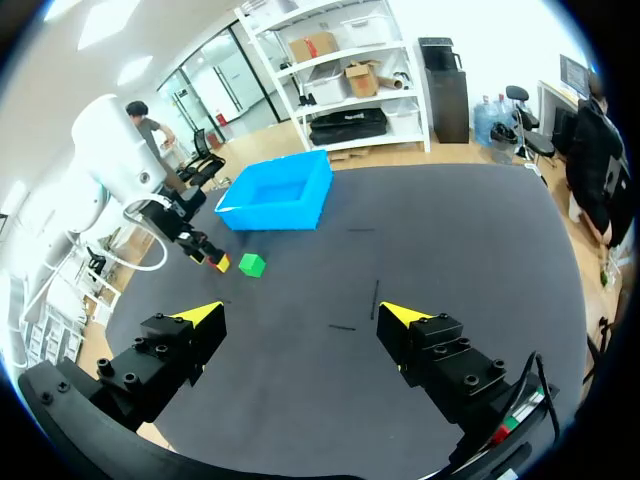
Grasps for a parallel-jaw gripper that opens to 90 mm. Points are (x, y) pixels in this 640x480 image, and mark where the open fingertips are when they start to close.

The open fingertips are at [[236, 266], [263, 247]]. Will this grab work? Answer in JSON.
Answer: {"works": false, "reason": "misses"}

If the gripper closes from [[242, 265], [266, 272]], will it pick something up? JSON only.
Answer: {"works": true}

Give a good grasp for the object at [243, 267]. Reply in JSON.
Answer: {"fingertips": [[247, 285], [262, 252]]}

